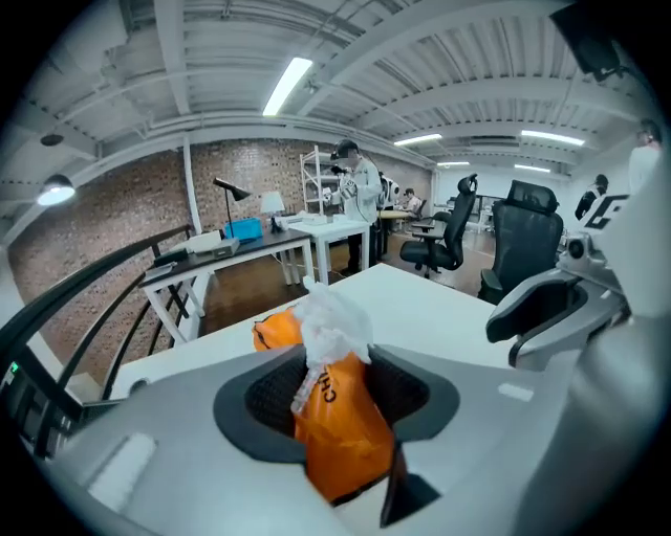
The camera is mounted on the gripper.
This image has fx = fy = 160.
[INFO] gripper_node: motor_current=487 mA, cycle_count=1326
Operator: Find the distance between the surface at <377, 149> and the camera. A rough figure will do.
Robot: around 3.4 meters
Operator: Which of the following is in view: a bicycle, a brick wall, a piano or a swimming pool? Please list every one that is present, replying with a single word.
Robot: Wall
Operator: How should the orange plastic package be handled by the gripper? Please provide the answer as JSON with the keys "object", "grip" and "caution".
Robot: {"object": "orange plastic package", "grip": "gentle but secure", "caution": "avoid tearing or crushing the thin plastic"}
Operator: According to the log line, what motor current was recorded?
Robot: The recorded motor current was 487 mA.
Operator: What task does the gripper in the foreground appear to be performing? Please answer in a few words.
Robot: Grasping a plastic bag package
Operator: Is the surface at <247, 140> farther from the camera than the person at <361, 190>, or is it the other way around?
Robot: the surface at <247, 140>
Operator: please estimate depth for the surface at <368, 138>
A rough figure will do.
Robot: around 3.2 meters
